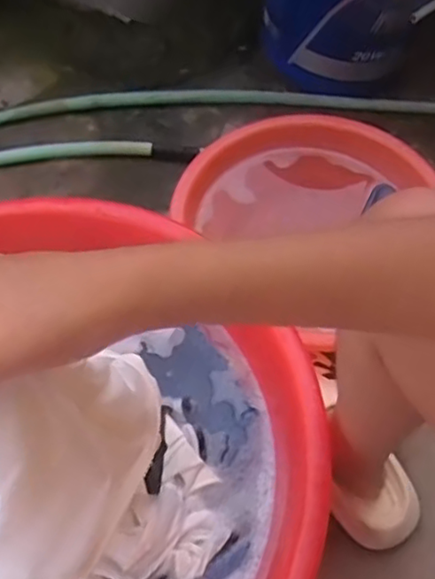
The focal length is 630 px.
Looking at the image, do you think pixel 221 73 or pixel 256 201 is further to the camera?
pixel 221 73

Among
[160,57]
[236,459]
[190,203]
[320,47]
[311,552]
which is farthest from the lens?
[160,57]

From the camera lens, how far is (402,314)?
0.28 m

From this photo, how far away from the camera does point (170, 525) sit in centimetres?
61.6

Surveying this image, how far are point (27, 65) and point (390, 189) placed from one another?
64.1 centimetres

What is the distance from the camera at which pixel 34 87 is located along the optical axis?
104.1cm

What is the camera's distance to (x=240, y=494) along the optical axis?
2.102ft

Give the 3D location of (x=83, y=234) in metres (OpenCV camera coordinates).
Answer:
(-0.150, -0.064, 0.735)

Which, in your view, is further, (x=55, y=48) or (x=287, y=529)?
(x=55, y=48)

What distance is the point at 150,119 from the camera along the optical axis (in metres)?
1.02

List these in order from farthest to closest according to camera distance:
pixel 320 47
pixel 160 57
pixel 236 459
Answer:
pixel 160 57 → pixel 320 47 → pixel 236 459

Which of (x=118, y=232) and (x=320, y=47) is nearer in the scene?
(x=118, y=232)

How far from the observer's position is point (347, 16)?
892 mm

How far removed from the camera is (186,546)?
0.61 m

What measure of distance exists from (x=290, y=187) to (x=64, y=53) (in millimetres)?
479

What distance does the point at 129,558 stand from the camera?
1.980 feet

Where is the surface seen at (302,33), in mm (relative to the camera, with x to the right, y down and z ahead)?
(134, -403, 967)

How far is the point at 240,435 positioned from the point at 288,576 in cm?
17.0

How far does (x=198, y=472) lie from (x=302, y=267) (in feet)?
1.42

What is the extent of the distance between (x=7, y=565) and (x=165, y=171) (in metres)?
0.68

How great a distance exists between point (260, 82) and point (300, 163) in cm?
24.9

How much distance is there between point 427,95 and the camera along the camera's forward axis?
1024 millimetres

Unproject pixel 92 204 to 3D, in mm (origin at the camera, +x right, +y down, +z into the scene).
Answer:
(-139, -98, 728)
